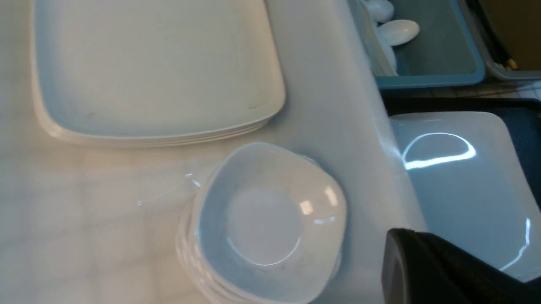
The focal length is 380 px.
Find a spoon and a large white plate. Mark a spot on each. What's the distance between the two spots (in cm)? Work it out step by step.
Spoon: pixel (399, 31), depth: about 55.5 cm
Large white plate: pixel (157, 70), depth: about 38.4 cm
Offset across the image: about 31.4 cm
Depth offset = 55.5 - 38.4 = 17.1 cm
Total distance = sqrt(offset across the image^2 + depth offset^2) = sqrt(31.4^2 + 17.1^2) = 35.8 cm
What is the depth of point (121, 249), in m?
0.347
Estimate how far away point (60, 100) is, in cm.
33.1
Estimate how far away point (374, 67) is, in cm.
51.7
